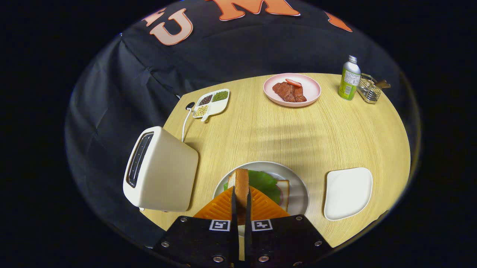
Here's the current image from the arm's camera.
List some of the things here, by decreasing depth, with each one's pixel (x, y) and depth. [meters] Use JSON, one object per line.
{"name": "white divided dish", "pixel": [217, 107], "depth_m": 0.455}
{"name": "brown meat slice", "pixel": [284, 89], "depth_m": 0.373}
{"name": "pink plate", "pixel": [312, 89], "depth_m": 0.368}
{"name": "brown meat slice", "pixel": [297, 91], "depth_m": 0.363}
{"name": "green lettuce leaf", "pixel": [263, 181], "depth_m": 0.228}
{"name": "white toaster", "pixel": [160, 173], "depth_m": 0.209}
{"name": "white divided dish", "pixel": [298, 202], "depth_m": 0.200}

